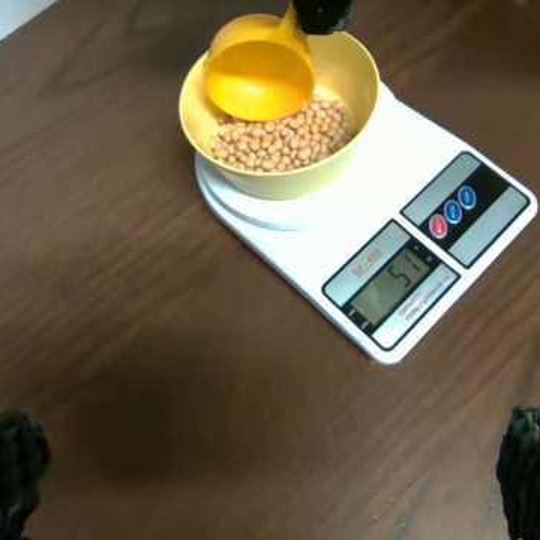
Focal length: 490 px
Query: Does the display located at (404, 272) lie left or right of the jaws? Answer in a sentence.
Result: It's right for the display located at (404, 272).
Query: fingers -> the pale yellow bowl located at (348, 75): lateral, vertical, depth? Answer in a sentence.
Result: That's 46 millimetres right, 48 millimetres up and 261 millimetres forward.
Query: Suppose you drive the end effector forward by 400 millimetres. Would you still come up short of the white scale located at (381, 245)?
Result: No
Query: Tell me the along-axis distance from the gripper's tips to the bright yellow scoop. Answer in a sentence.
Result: I'd say 242 millimetres.
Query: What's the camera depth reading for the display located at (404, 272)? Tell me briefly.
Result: 297 millimetres, roughly.
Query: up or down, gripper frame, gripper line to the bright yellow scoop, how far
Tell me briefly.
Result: A correction of 46 millimetres up.
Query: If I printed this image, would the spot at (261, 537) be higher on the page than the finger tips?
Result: No.
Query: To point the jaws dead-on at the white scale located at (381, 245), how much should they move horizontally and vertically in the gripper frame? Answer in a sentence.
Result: In the tool frame, pointing the fingers straight at the white scale located at (381, 245) calls for a shift of 66 millimetres right and 47 millimetres down.
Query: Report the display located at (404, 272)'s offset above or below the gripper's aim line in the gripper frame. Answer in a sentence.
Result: The gripper's vertical error to the display located at (404, 272), expressed in its own frame, is 59 millimetres down.
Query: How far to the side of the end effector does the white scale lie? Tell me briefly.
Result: Around 66 millimetres right.
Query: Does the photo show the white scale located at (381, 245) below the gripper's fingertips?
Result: No.
